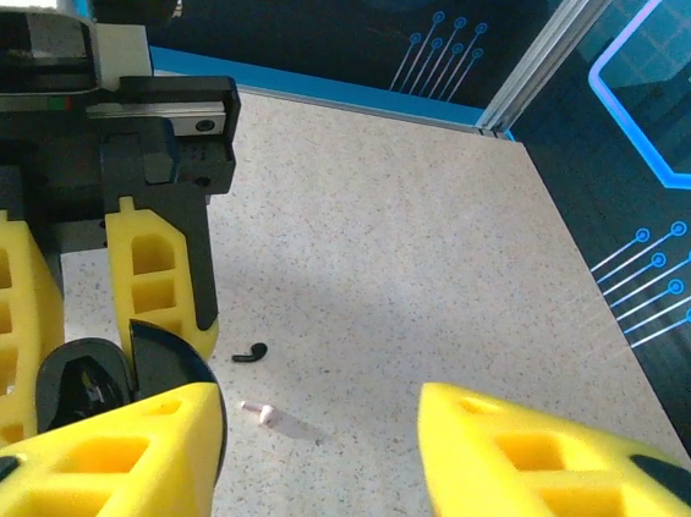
Would a move to the left bring the gripper in line with the black earbud?
[a] Yes [b] No
Answer: a
How far is the black earbud in front of your fingers, counting only the direction they point?
[a] 16.5 centimeters [b] 44.6 centimeters [c] 27.1 centimeters
Answer: c
